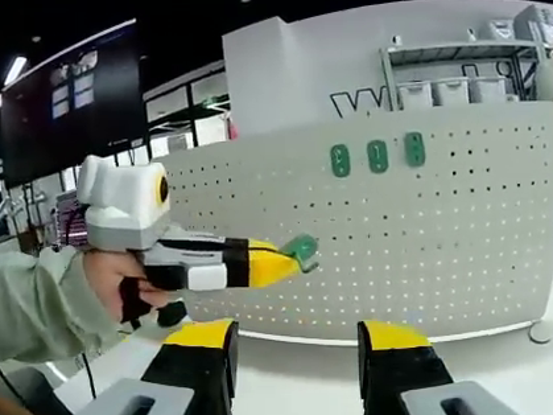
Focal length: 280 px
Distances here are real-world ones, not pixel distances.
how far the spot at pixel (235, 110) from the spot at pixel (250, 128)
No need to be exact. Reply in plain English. The distance separating the spot at pixel (235, 110) and the spot at pixel (250, 128) is roughly 28 cm.
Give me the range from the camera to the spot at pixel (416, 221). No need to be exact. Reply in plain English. The spot at pixel (416, 221) is at a depth of 35 cm.
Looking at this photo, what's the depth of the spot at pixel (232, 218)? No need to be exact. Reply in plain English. The estimated depth of the spot at pixel (232, 218) from the camera is 46 cm.
